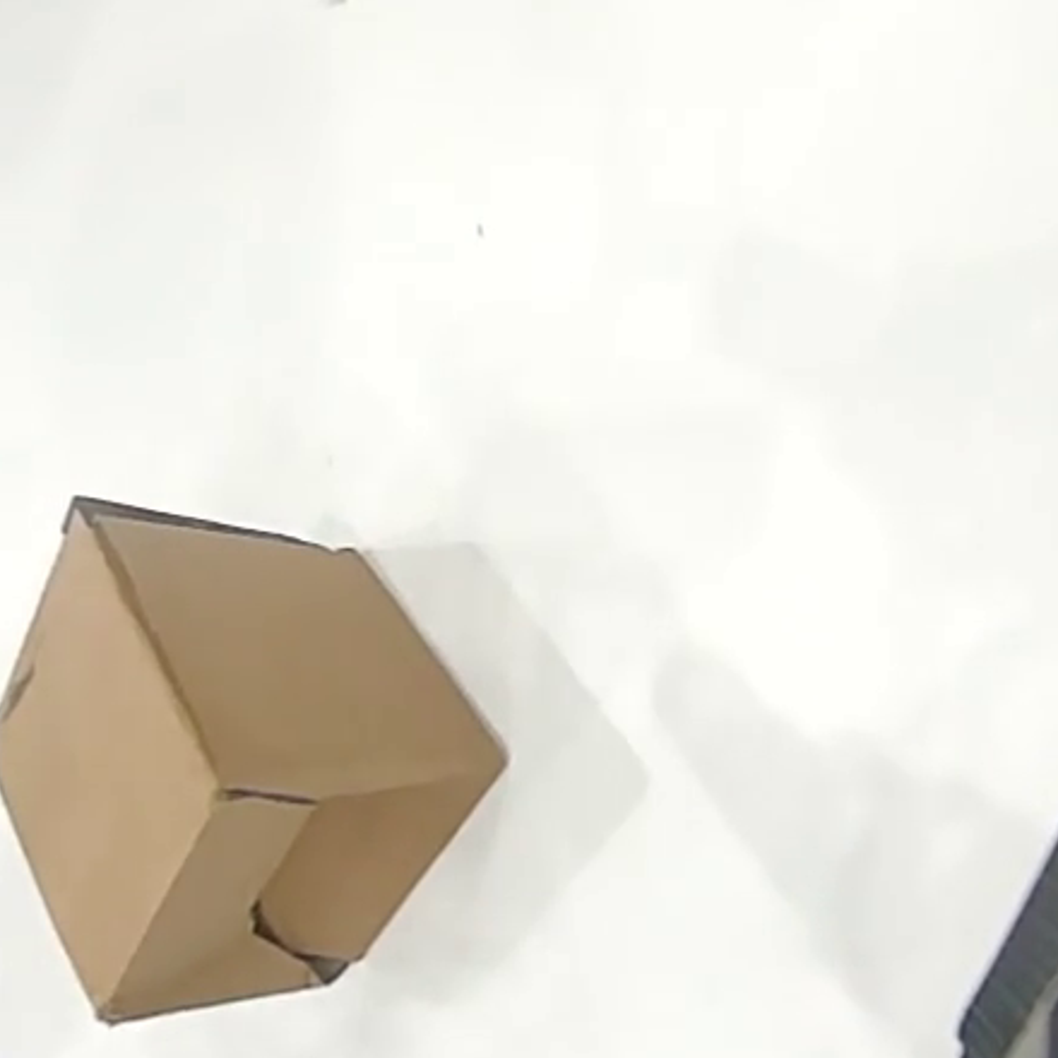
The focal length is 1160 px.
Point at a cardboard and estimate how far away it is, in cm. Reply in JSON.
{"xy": [229, 753], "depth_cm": 22.6}
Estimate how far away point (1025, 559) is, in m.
0.197
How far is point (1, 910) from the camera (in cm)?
45.2
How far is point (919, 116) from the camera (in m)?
0.214
